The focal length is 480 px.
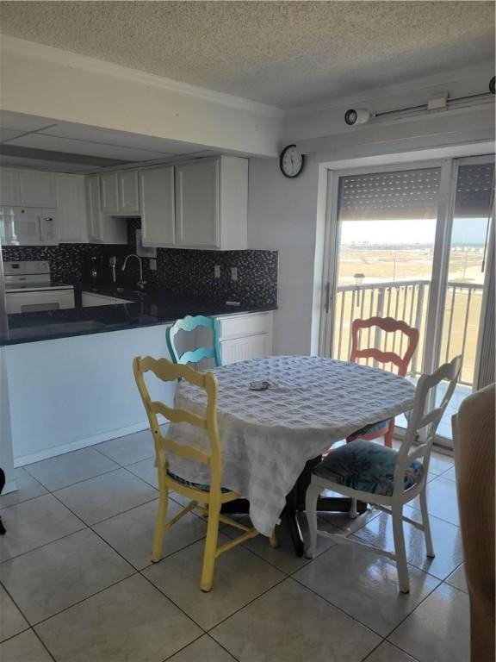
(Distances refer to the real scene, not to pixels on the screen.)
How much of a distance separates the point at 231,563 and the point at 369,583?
0.61 meters

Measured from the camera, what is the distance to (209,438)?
6.02 feet

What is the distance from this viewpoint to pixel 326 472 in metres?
2.06

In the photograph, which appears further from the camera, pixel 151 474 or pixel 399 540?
pixel 151 474

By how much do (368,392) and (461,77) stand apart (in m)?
1.86

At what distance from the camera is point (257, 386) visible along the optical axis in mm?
2299

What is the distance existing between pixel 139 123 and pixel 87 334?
135 centimetres

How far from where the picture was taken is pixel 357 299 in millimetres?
3707

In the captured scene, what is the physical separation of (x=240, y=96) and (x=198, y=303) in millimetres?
1660

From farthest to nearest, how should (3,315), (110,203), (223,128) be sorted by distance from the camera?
(110,203) → (223,128) → (3,315)

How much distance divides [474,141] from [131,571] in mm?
2834

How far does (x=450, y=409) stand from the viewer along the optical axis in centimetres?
345

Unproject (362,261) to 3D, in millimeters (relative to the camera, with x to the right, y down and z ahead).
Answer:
(867, -523, 3590)

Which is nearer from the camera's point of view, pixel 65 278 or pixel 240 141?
pixel 240 141

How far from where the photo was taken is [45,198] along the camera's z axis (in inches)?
197

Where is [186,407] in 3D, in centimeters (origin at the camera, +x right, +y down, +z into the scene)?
(-28, 34, 213)

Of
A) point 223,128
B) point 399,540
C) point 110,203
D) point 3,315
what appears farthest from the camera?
point 110,203

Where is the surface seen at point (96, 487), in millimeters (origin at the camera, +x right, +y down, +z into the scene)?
(-873, 903, 2750)

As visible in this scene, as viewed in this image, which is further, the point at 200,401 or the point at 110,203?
the point at 110,203

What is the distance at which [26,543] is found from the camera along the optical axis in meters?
2.24

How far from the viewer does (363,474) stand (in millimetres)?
2018

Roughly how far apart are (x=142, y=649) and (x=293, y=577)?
685 mm

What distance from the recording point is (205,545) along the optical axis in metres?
2.11
